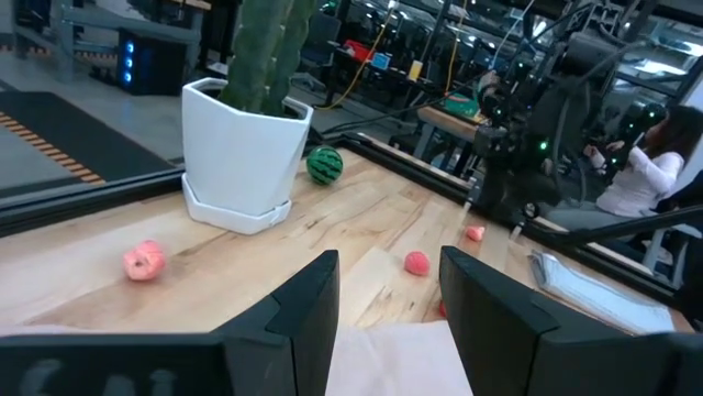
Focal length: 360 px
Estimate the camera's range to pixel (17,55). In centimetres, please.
That's 272.3 centimetres.
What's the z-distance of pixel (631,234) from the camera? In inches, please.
It's roughly 25.2 inches from the lens.
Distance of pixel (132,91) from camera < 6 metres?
Yes.
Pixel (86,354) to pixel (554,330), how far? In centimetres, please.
Around 6.4 centimetres.
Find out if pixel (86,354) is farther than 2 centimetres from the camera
Yes.
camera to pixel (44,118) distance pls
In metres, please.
It's 2.028 metres away.
